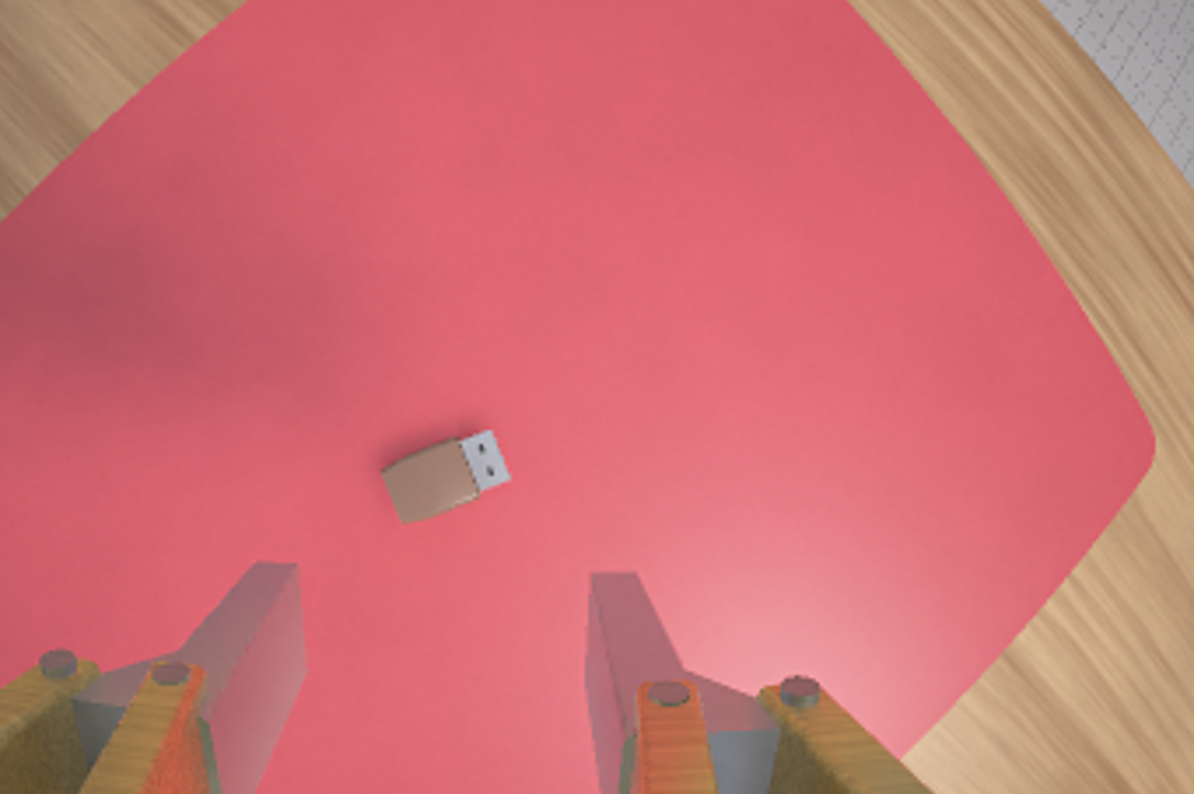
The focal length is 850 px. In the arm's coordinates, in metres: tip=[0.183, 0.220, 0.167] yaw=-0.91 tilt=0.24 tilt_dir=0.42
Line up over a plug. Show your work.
Plug: pixel (442, 477)
Where the gripper would land: (450, 538)
Gap right in the image ≈ -0.002 m
Gap up in the image ≈ 0.017 m
Image right, in the arm's axes = (cos(yaw), sin(yaw)) = (cos(-0.91), sin(-0.91)) = (0.614, -0.790)
Image up, in the arm's axes = (-sin(yaw), cos(yaw)) = (0.790, 0.614)
Move = gap right × image right + gap up × image up = -0.002 × (0.614, -0.790) + 0.017 × (0.790, 0.614) = (0.012, 0.012) m
Target = tip + move = (0.183, 0.220) + (0.012, 0.012) = (0.195, 0.232) m
Distance to move = √(0.012² + 0.012²) = 0.017 m
Lined up already (within 0.02 m)? 0.017 < 0.02, so yes
